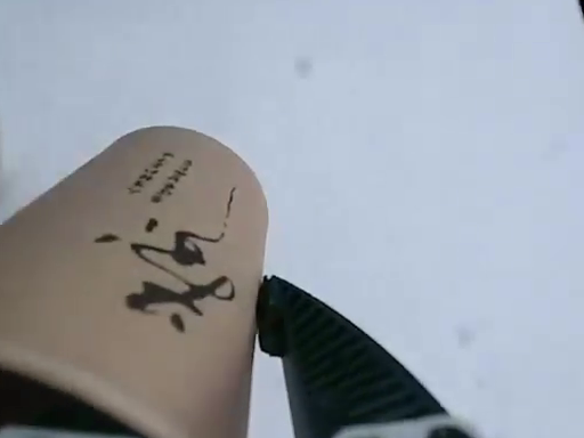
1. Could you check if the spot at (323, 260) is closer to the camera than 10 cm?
No.
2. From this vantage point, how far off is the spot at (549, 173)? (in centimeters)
42.3 cm.
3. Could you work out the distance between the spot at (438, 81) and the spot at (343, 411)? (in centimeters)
38.0 cm.
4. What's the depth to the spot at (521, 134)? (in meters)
0.428 m.
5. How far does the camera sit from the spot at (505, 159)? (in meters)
0.415 m.
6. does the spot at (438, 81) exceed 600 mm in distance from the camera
No.
